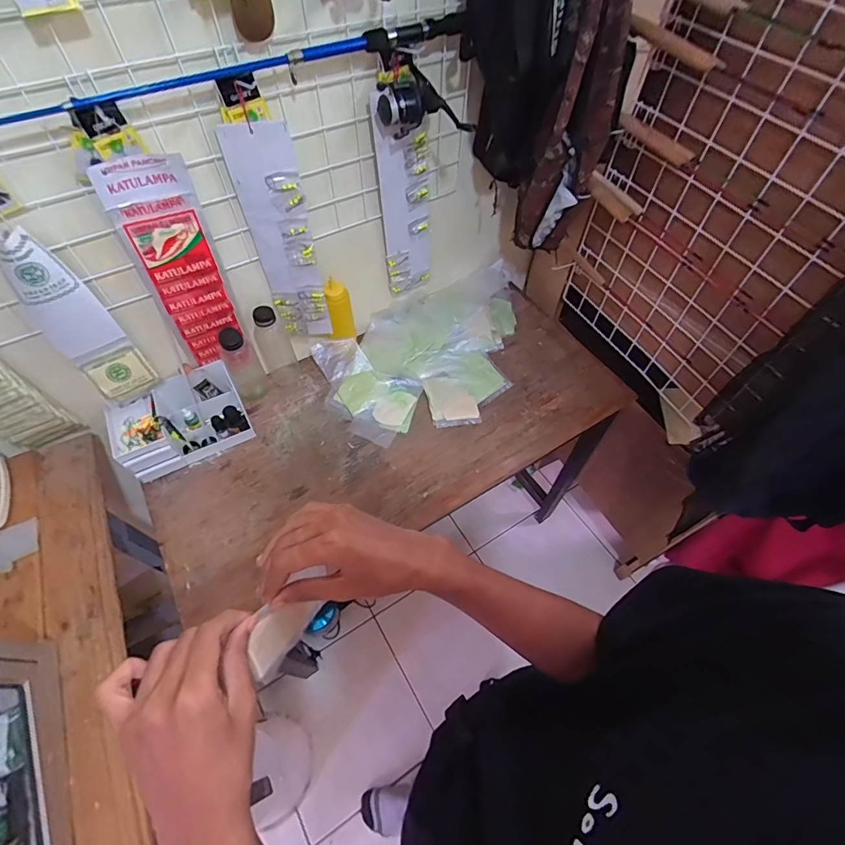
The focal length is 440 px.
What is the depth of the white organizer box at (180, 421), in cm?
87.1
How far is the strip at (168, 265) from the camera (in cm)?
71.9
